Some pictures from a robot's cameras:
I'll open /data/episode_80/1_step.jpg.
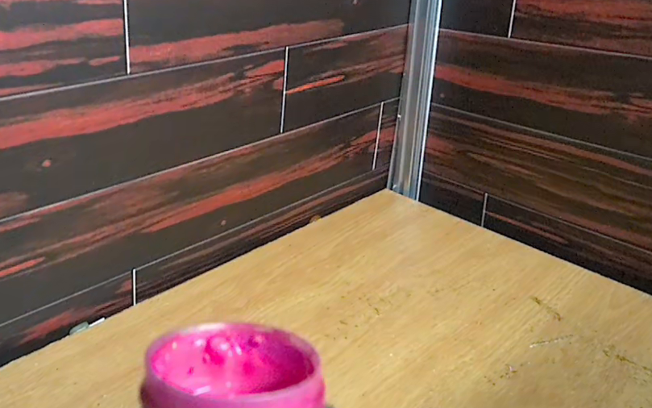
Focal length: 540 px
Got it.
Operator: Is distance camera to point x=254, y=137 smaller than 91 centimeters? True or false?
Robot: true
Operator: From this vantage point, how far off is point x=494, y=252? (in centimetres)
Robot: Its depth is about 80.0 centimeters.
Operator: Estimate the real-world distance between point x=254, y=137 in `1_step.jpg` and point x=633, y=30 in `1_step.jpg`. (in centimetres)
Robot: About 45.9 centimeters, straight-line.
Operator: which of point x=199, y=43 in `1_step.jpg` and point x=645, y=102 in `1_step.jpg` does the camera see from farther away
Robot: The farther one is point x=645, y=102 in `1_step.jpg`.
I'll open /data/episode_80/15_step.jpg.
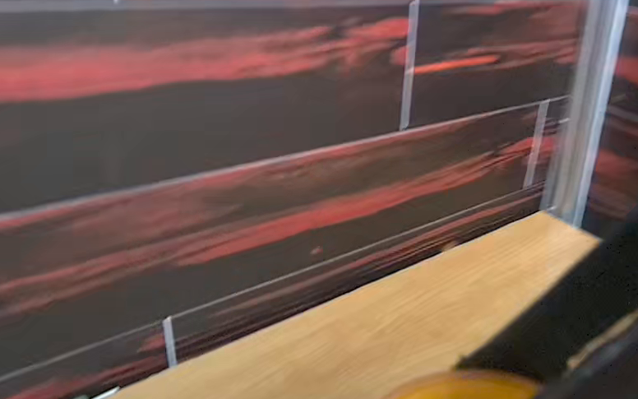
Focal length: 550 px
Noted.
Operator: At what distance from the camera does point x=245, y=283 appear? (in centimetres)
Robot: About 49.2 centimeters from the camera.
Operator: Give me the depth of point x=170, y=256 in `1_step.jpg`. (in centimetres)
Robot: Close to 64.2 centimeters.
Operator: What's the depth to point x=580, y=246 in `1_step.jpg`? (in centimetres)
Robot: Roughly 81.9 centimeters from the viewpoint.
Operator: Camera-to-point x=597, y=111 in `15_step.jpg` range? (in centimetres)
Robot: It's 63.1 centimeters away.
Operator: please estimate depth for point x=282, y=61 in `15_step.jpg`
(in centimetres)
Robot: Approximately 43.3 centimeters.
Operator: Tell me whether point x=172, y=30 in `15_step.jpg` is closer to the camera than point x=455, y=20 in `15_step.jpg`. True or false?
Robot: true
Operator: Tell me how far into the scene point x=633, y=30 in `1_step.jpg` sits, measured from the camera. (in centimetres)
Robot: Estimated at 70.0 centimeters.
